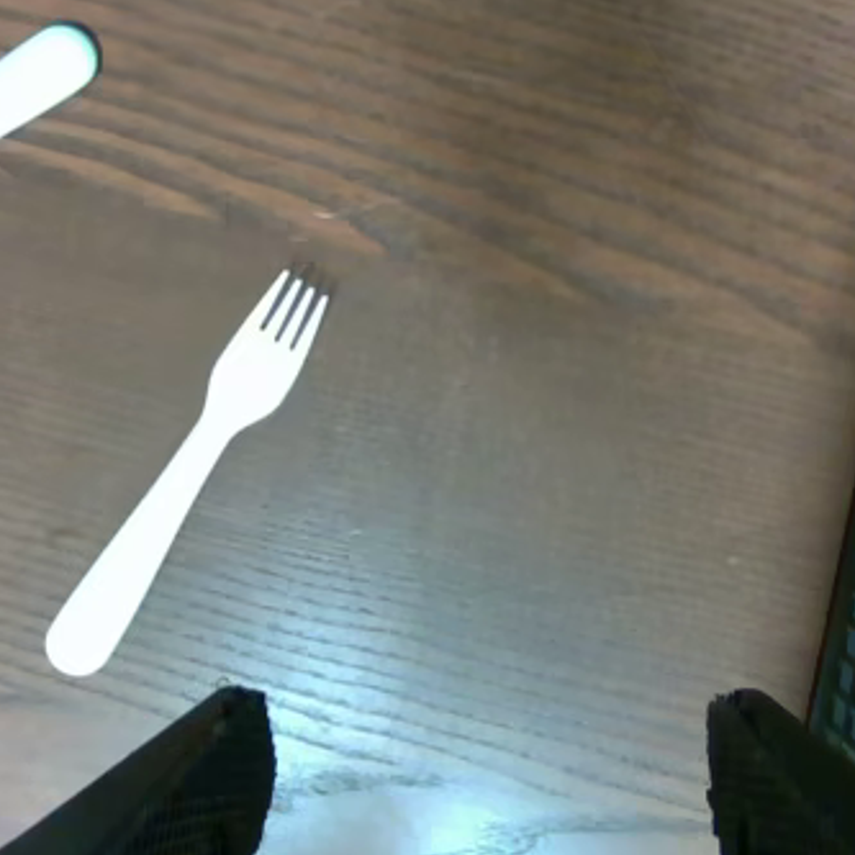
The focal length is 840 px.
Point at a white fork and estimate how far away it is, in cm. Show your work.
Pixel: (258, 368)
Edge pixels: (58, 669), (313, 286)
Size in pixels = √((313 - 58)² + (669 - 286)²) = 460 px
Real size ≈ 16.4 cm
Depth = focal length · real size / size in pixels = 840 · 16.4 / 460 = 29.9 cm
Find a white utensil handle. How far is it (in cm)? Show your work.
Pixel: (98, 612)
Edge pixels: (61, 671), (214, 427)
Size in pixels = √((214 - 61)² + (671 - 427)²) = 288 px
Real size ≈ 10.3 cm
Depth = focal length · real size / size in pixels = 840 · 10.3 / 288 = 30.0 cm
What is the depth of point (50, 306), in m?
0.293
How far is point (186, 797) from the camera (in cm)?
7.4
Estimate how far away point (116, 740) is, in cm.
29.9
